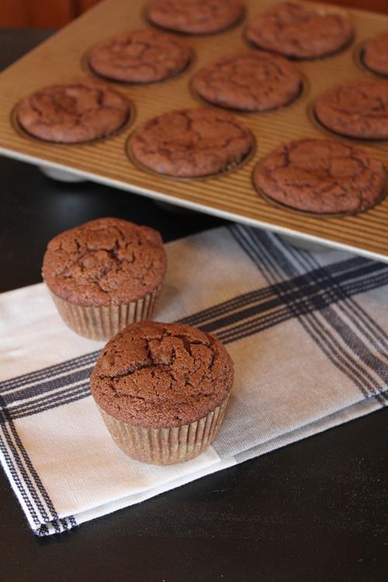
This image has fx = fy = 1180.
**Determine the physical width of the chocolate muffin near [163, 389].
1: 1.7 inches
2: 1.0 inches
3: 0.6 inches
4: 2.8 inches**
4

**Using depth, how far is the brown paper baking cup near [165, 438] from the chocolate muffin near [163, 389]?
1: 0.9 inches
2: 1.6 inches**
1

**What depth would a depth sensor at the camera report for the chocolate muffin near [163, 389]?
1: 98.9 inches
2: 47.3 inches
3: 10.8 inches
4: 22.6 inches**
4

**The brown paper baking cup near [165, 438] is how far from the camera?
1: 35.5 inches
2: 22.8 inches
3: 55.3 inches**
2

